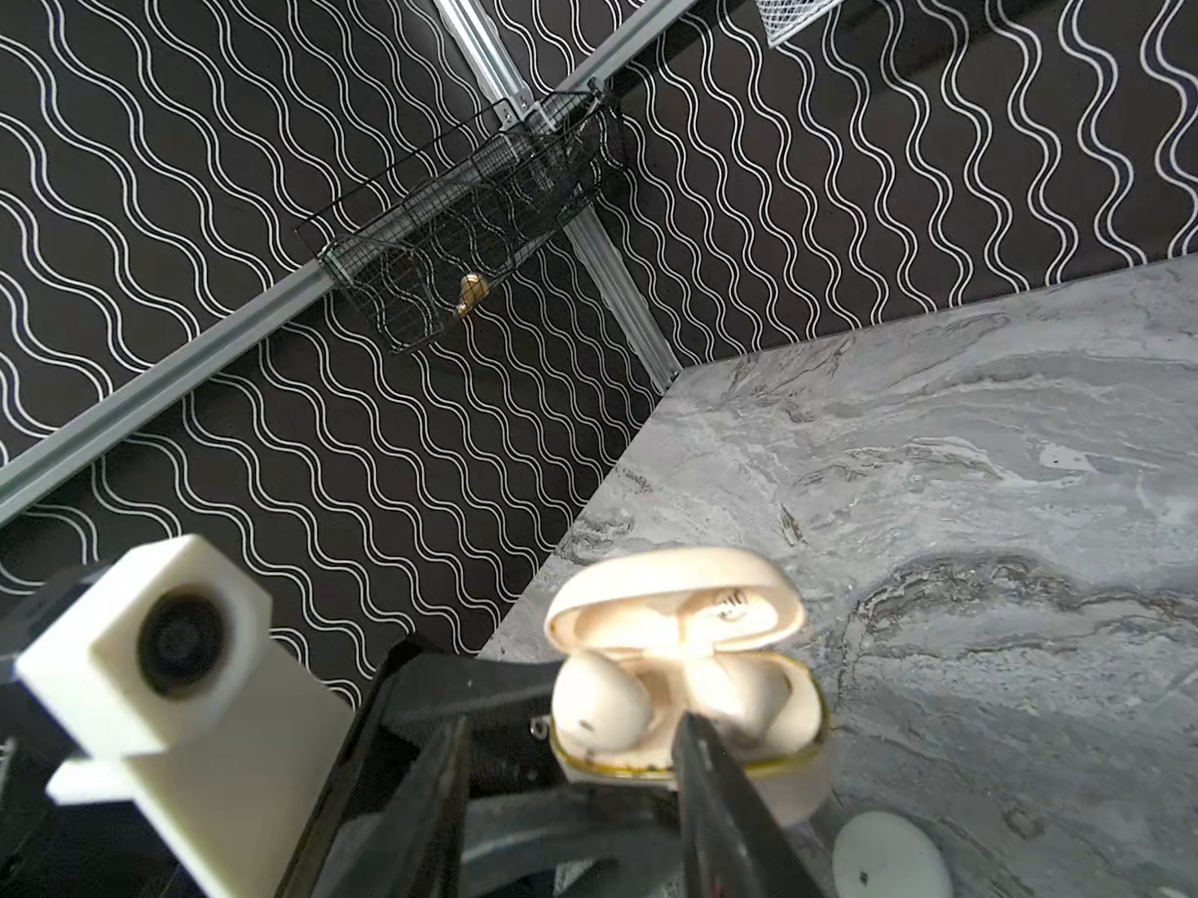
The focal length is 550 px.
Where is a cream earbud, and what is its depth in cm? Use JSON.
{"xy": [597, 709], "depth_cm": 10.1}
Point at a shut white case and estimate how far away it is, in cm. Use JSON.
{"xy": [889, 880], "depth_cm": 24.7}
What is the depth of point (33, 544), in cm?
43.2
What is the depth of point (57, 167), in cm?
45.6
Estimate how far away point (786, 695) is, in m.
0.099
